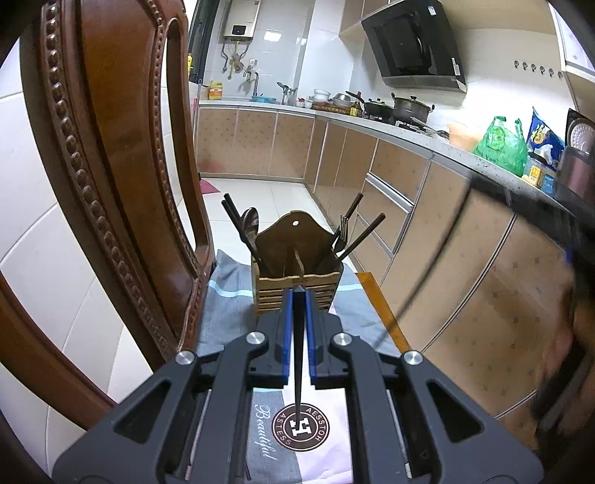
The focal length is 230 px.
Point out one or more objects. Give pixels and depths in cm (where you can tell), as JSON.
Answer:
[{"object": "dark chopstick", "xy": [298, 357]}, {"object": "wooden utensil holder", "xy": [296, 268], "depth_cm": 37.5}, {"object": "cloth", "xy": [231, 298], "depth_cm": 44.3}, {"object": "spoon", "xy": [250, 223], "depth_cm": 32.8}, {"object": "fork", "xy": [342, 235], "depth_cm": 38.1}]

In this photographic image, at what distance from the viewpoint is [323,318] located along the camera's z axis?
0.094 metres

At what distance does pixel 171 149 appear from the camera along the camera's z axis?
123.7 centimetres

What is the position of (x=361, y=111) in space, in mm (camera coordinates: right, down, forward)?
(564, -1109, 1763)

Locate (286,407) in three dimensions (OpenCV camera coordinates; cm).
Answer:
(-1.7, 25.5, 27.3)

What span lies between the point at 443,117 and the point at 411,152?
739 millimetres

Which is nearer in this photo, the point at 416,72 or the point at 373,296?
the point at 373,296

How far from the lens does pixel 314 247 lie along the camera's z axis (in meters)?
0.401

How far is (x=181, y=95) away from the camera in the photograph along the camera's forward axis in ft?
0.904

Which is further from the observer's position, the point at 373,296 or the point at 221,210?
the point at 221,210

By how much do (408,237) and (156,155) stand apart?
897mm

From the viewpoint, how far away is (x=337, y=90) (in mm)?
2041

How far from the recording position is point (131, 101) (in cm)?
15.6

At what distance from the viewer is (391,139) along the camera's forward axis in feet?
3.107

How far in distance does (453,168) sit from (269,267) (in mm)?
672

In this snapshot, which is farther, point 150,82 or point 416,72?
point 416,72

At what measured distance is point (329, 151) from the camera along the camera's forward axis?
1699 millimetres

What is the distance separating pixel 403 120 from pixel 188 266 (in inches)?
55.02
